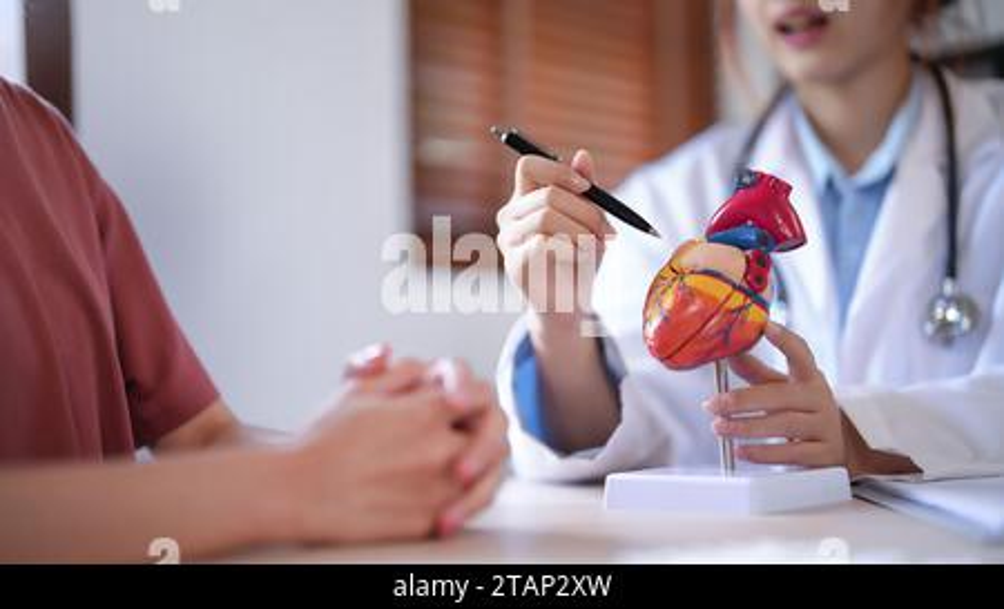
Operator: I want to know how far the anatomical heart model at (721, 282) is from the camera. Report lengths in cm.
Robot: 108.3 cm
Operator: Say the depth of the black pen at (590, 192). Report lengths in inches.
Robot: 45.5 in
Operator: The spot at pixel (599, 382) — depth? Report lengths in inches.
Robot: 56.2 in
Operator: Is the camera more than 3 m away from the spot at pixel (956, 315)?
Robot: no
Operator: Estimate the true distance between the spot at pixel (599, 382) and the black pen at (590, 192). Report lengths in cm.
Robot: 30.9 cm
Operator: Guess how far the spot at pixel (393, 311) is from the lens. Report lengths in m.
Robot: 1.068 m
